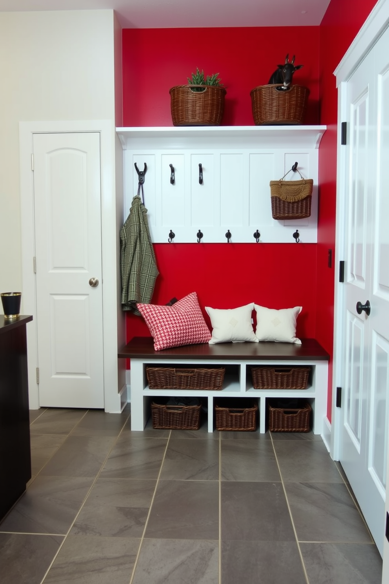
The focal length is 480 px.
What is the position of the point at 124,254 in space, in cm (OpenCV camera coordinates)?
(-50, -27, 342)

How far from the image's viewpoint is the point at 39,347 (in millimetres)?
3461

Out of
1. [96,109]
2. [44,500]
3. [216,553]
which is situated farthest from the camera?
[96,109]

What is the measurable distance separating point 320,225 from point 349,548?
205cm

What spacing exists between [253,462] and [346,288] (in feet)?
3.56

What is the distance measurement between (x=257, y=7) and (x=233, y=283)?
1845 mm

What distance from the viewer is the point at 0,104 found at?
3.31 m

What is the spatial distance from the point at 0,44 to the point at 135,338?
2.24 meters

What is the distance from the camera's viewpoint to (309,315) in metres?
3.51

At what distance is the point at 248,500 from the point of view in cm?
225

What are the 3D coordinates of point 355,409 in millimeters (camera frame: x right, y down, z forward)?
(777, 570, 2312)

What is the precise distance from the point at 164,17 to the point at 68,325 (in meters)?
2.23

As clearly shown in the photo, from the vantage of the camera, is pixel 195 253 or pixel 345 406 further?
pixel 195 253

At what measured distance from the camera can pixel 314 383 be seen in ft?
9.98

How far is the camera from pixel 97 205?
10.9 feet

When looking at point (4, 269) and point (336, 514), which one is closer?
point (336, 514)

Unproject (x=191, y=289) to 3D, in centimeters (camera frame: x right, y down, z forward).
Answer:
(-3, -2, 359)

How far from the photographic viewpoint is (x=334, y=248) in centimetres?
286

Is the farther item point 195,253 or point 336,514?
point 195,253

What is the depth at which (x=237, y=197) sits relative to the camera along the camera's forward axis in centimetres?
347

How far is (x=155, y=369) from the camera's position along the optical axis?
10.2 ft

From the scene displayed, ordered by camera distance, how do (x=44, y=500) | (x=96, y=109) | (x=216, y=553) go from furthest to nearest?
1. (x=96, y=109)
2. (x=44, y=500)
3. (x=216, y=553)

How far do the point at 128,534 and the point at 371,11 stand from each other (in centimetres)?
235
